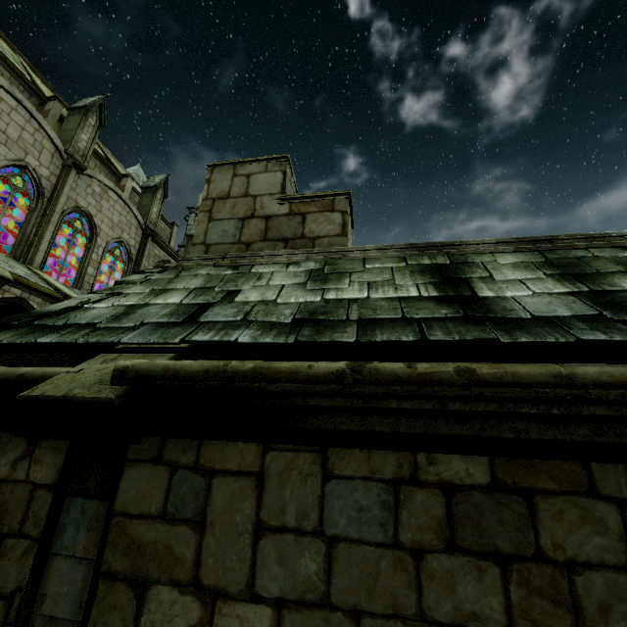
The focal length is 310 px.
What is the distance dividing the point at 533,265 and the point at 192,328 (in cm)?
314

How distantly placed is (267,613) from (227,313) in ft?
6.55

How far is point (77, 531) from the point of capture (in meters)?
1.90

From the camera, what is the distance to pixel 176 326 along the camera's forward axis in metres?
2.61

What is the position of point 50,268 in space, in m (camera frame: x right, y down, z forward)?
(-23.05, -3.91, 27.47)

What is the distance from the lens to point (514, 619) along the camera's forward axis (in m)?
1.41

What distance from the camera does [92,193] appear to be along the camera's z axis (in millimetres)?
17781

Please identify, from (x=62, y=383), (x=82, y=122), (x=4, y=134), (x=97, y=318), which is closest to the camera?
(x=62, y=383)

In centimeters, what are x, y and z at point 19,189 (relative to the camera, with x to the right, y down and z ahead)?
(-1337, -563, 1423)

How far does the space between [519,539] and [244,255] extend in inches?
145

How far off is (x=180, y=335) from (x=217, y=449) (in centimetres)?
95

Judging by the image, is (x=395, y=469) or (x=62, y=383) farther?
(x=62, y=383)

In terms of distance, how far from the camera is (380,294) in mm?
2805

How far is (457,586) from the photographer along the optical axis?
4.86 feet

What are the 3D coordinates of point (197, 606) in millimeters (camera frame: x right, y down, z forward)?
(-603, 1525, 1629)

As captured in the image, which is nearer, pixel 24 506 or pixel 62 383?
pixel 62 383

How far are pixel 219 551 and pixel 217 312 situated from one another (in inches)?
68.8

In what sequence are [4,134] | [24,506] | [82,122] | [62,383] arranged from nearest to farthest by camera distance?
[62,383]
[24,506]
[4,134]
[82,122]

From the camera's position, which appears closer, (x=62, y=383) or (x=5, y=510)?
(x=62, y=383)

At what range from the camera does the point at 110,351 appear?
2.43 meters

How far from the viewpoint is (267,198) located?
4.55 m

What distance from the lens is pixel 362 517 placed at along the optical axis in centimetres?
165

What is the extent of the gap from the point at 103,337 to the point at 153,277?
142cm
